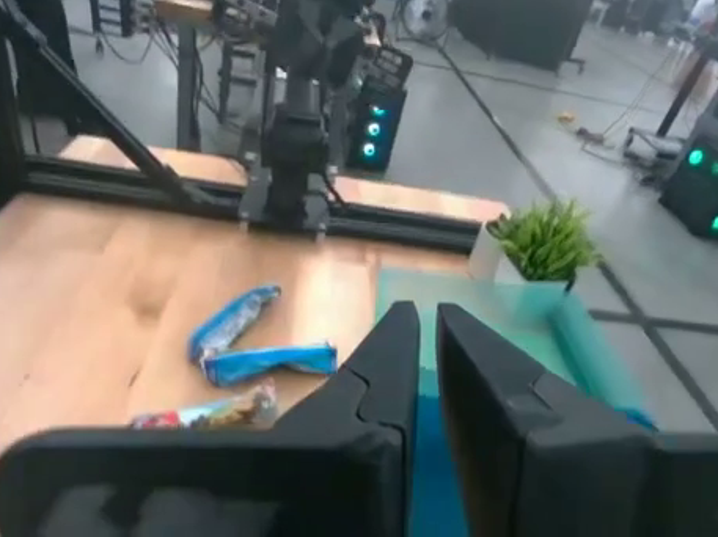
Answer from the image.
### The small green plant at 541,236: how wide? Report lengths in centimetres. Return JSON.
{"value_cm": 10.1}

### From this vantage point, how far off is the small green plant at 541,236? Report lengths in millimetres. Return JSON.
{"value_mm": 634}

